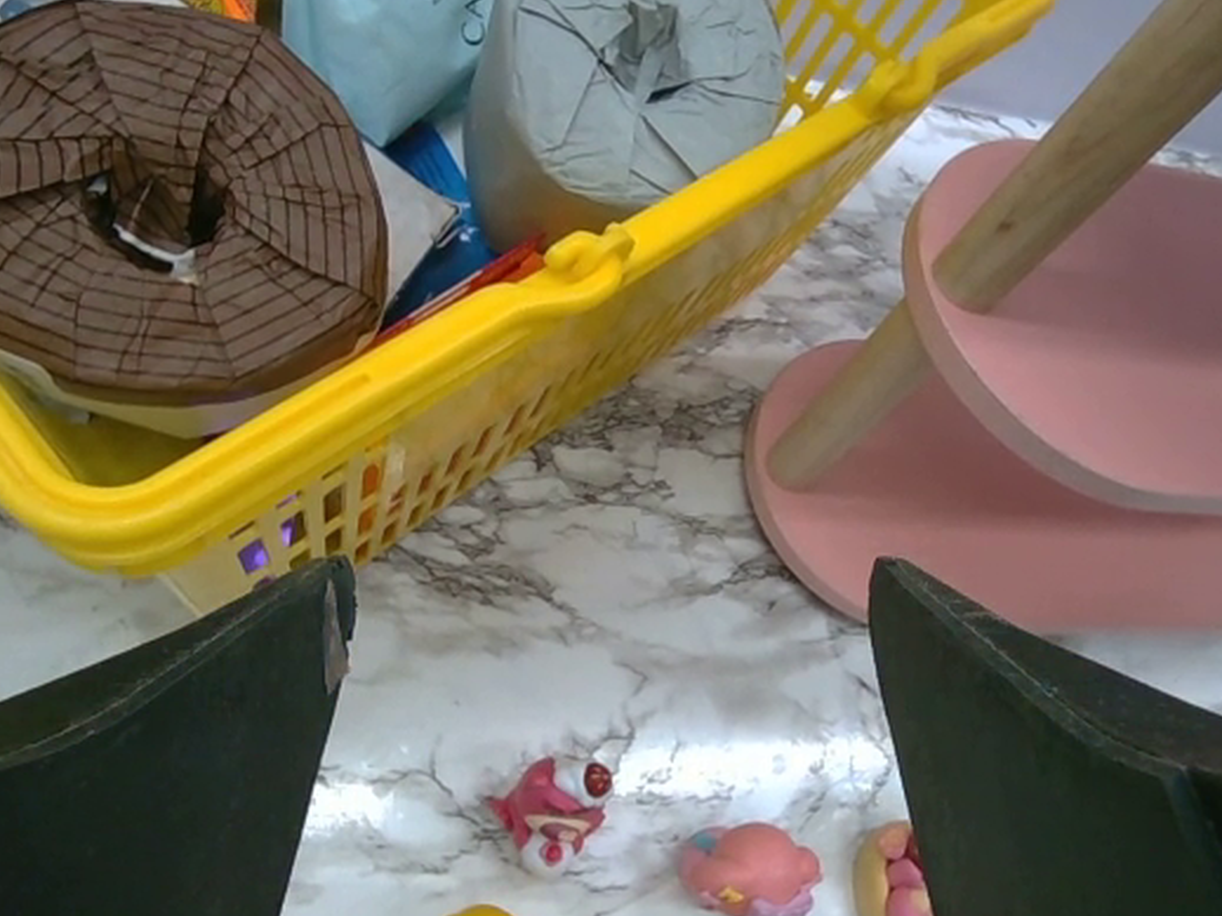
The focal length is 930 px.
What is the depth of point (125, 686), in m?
0.092
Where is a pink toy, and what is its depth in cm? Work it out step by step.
Location: (747, 874)
Opposite edges: (685, 843), (812, 900)
Apparent span = √((812 − 685)² + (900 − 843)²) = 139 px
Real span ≈ 5.9 cm
Depth = focal length × real span / apparent span = 930 × 5.9 / 139 = 39.5 cm
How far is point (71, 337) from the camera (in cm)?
23.1
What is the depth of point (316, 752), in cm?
13.6
